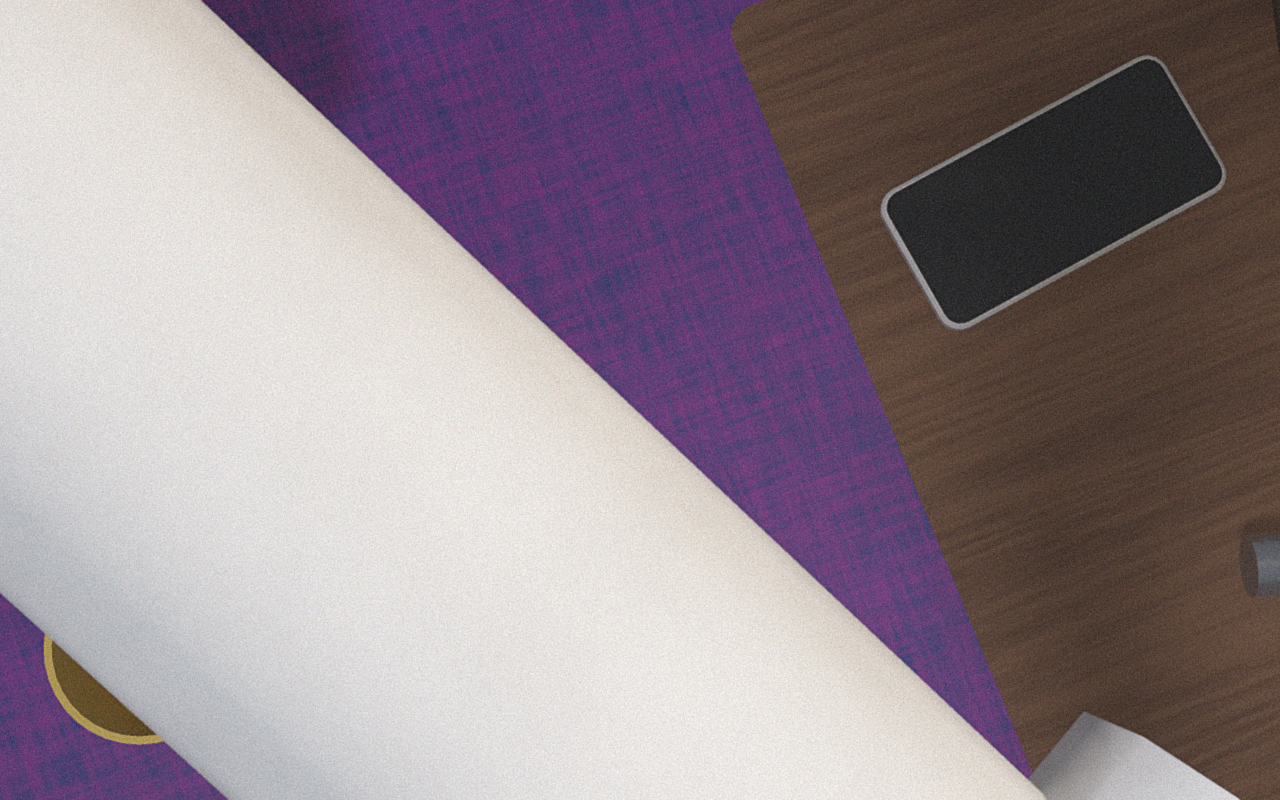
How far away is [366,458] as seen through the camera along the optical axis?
28.3cm

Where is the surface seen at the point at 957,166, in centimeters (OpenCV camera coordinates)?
(13.7, -10.1, 97.5)

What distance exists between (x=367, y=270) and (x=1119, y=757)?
0.418 feet

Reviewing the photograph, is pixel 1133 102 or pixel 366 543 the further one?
pixel 1133 102

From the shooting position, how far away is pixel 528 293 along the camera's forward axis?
0.975 meters

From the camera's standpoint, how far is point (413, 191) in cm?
98.0

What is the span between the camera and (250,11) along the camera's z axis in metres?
0.989

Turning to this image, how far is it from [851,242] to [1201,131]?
0.159 m

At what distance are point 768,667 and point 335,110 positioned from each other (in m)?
0.722

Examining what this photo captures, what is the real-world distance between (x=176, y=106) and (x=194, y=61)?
1.1 centimetres

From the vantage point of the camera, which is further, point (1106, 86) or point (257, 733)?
point (1106, 86)

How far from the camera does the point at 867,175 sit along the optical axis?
98.3 cm

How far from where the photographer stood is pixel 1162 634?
0.960 m

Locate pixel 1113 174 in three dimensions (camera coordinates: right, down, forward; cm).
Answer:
(20.5, -9.8, 97.5)

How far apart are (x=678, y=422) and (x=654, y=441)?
0.654m

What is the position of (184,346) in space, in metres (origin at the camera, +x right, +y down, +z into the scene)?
(-0.057, -0.007, 0.280)

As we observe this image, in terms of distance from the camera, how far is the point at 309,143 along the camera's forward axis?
0.301 m

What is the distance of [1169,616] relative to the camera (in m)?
0.961

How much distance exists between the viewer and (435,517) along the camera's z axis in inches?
11.17

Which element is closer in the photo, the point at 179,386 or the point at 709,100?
the point at 179,386

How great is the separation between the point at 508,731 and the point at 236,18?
0.752 m
